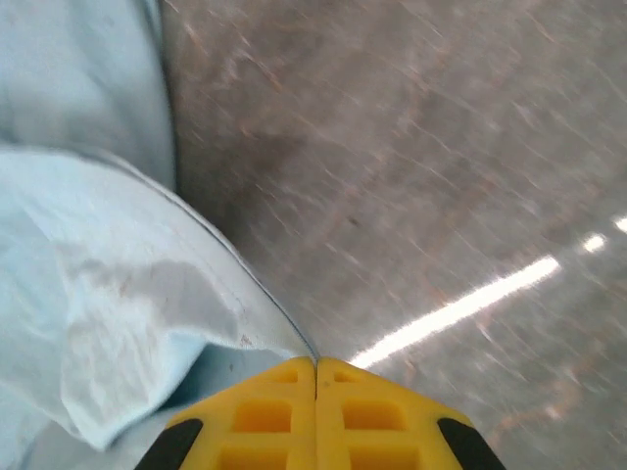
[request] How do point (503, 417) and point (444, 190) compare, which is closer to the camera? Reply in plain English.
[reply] Point (444, 190) is closest.
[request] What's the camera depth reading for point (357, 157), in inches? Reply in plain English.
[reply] Maybe 7.7 inches.
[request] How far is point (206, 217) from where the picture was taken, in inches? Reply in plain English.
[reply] Its depth is about 9.1 inches.
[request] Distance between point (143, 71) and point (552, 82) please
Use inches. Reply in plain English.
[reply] Looks like 7.9 inches.
